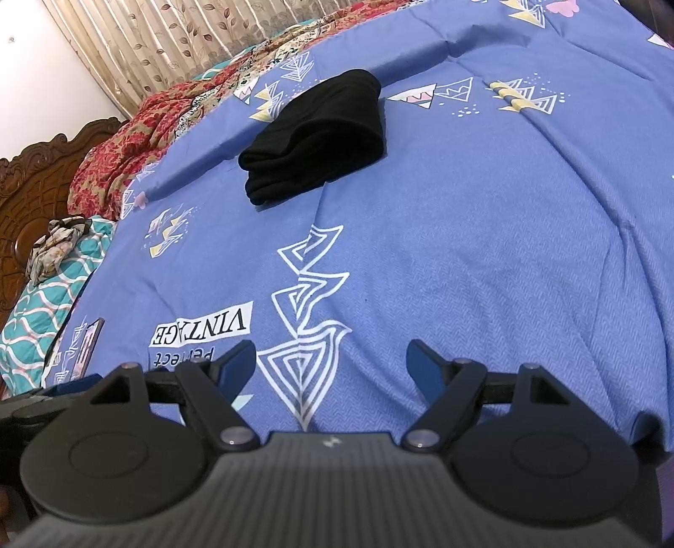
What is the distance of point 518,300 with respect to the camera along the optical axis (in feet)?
0.56

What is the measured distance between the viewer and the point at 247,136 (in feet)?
2.06

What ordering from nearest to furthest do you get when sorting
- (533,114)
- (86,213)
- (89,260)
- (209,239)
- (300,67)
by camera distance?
1. (533,114)
2. (209,239)
3. (300,67)
4. (89,260)
5. (86,213)

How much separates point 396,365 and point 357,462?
143 millimetres

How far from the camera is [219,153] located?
2.171 feet

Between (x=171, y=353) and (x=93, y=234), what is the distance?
29.90 inches

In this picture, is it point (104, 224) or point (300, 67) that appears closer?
point (300, 67)

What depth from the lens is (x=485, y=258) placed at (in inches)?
7.96

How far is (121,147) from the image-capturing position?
2.882 feet

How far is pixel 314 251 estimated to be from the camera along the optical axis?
11.96 inches

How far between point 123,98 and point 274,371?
1.80m

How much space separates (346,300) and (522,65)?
1.584ft

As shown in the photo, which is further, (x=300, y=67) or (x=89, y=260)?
(x=89, y=260)

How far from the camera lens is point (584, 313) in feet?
0.46

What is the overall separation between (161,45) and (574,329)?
1771mm

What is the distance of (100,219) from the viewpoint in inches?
32.12

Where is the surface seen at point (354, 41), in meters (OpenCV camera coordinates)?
(0.052, -0.500, 0.539)

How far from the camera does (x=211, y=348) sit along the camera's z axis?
0.947 feet

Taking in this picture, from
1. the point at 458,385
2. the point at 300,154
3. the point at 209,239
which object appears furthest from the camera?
the point at 209,239

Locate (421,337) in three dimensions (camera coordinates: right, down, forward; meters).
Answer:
(0.058, 0.040, 0.192)

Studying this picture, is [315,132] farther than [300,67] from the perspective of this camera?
No

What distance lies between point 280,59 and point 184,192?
1.364ft

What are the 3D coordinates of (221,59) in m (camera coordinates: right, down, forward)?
(-0.509, -1.010, 1.155)
